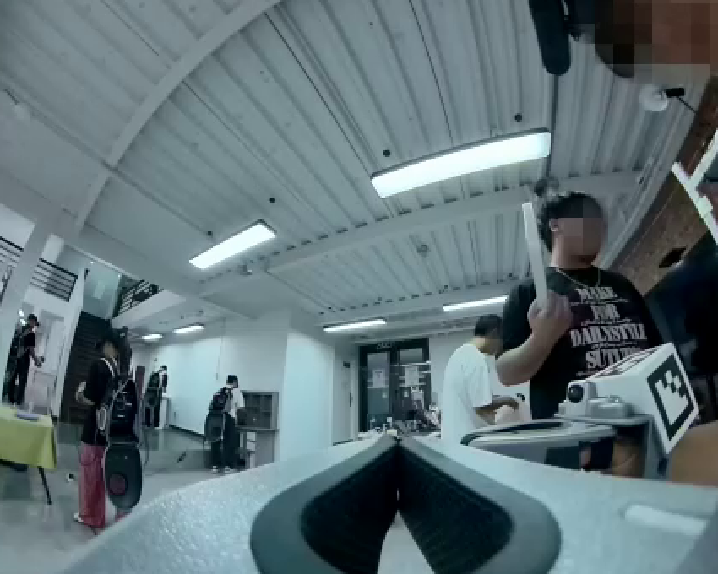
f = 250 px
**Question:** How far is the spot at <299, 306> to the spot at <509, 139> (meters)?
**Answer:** 4.1 metres

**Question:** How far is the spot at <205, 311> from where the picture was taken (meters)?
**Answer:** 4.8 metres

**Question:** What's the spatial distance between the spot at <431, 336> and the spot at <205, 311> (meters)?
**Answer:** 4.5 metres

